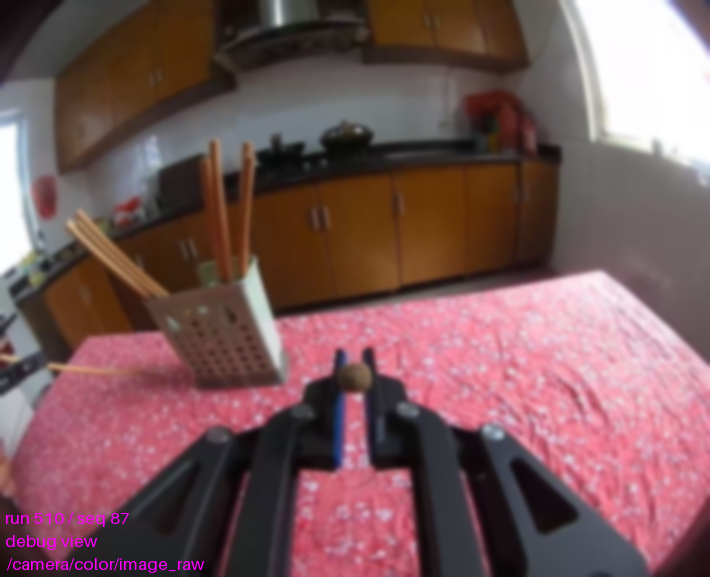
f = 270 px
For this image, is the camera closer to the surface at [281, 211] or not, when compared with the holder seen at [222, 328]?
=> No.
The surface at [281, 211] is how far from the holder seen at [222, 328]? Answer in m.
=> ~1.14 m.
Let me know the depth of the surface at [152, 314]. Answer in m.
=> ~0.24 m.
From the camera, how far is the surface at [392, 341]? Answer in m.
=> ~0.35 m.
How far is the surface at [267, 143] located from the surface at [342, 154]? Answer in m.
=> ~0.59 m.
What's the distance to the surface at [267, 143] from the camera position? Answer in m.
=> ~1.59 m.
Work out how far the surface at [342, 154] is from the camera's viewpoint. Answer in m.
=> ~1.41 m.
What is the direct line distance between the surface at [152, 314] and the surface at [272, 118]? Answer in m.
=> ~1.76 m.
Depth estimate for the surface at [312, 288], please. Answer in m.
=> ~1.52 m.
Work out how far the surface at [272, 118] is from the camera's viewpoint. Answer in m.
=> ~1.52 m.
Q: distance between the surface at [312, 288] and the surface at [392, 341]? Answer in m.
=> ~1.21 m.
